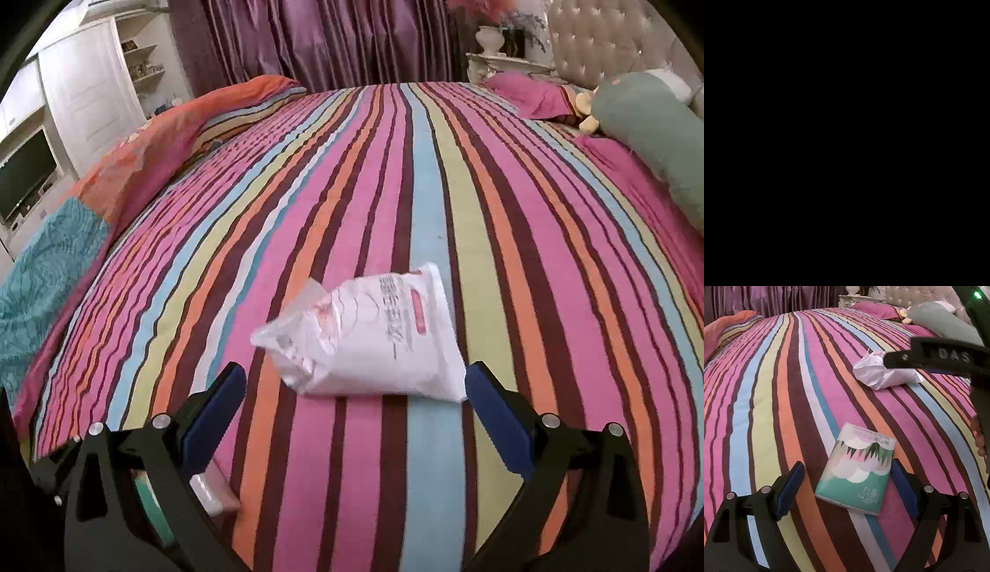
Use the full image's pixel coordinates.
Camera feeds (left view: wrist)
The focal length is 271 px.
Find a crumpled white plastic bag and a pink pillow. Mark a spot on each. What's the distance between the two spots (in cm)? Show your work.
Crumpled white plastic bag: pixel (370, 343), depth: about 13.6 cm
Pink pillow: pixel (528, 92), depth: about 47.5 cm
Gap in the image plane: about 72.2 cm
Depth gap = 47.5 - 13.6 = 33.9 cm
Straight-line distance = sqrt(gap in the image plane^2 + depth gap^2) = sqrt(72.2^2 + 33.9^2) = 79.8 cm
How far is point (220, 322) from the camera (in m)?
0.202
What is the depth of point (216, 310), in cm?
21.0
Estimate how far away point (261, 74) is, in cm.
179.2
